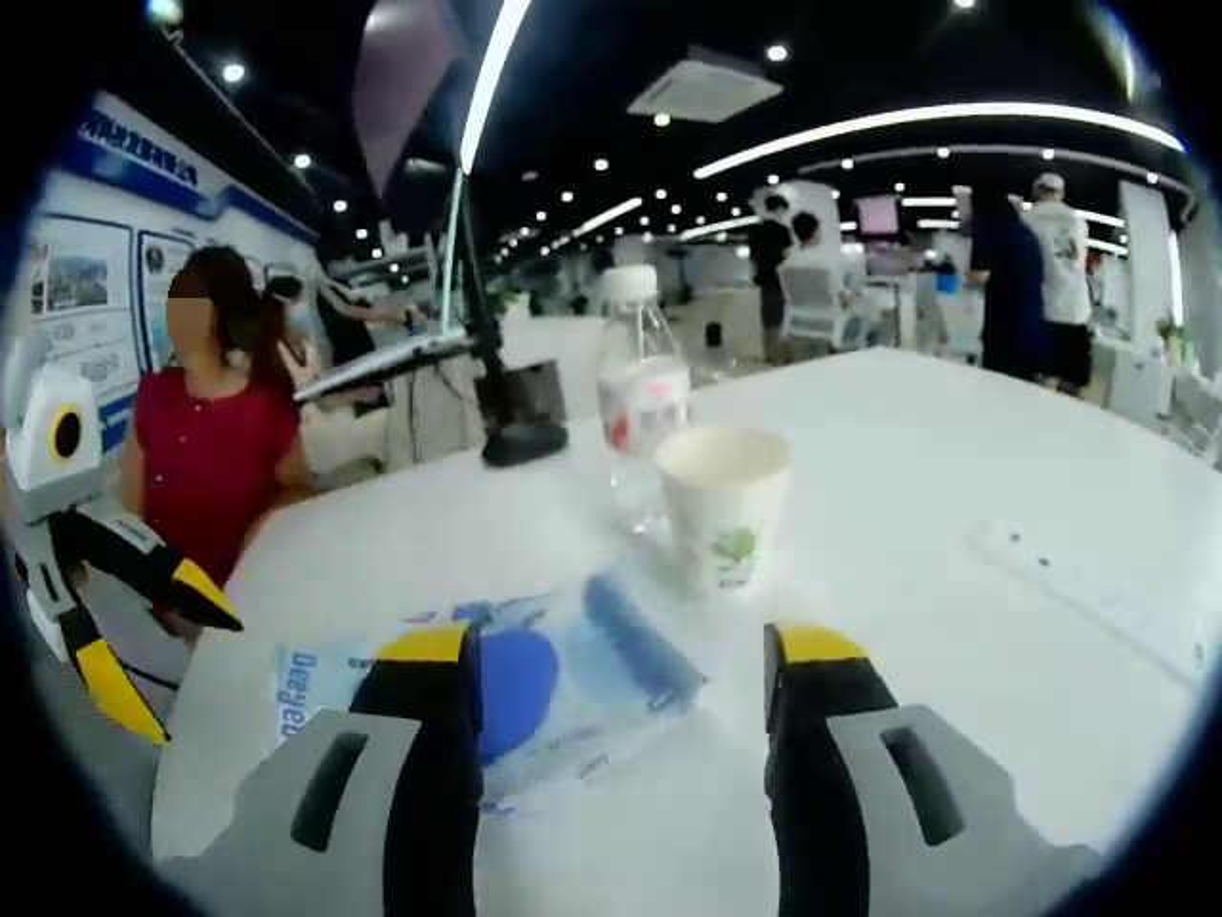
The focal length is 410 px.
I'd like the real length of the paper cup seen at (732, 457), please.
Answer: 88 mm
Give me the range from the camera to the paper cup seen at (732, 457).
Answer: 209 mm
